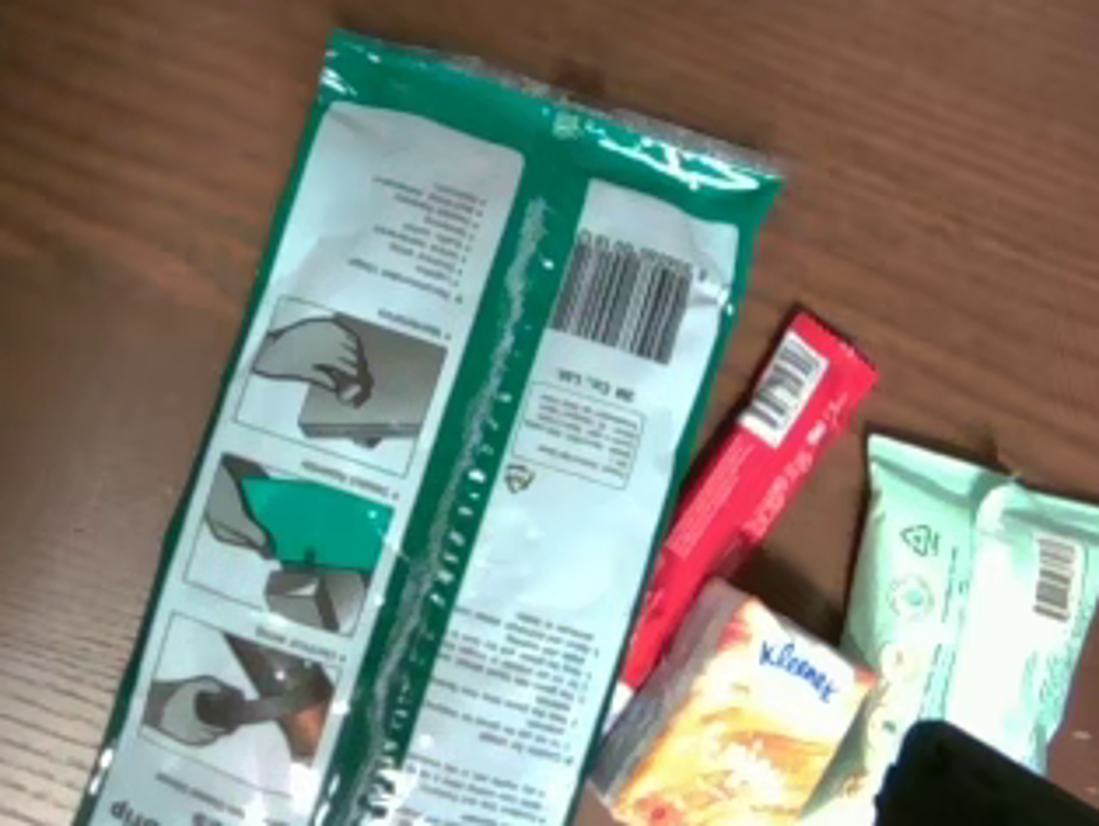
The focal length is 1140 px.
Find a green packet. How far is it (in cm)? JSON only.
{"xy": [502, 278], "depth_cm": 32.6}
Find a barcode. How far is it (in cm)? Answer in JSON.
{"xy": [628, 288], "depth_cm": 32.8}
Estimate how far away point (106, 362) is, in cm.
33.5
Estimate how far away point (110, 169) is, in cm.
33.5
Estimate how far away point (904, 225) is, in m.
0.356
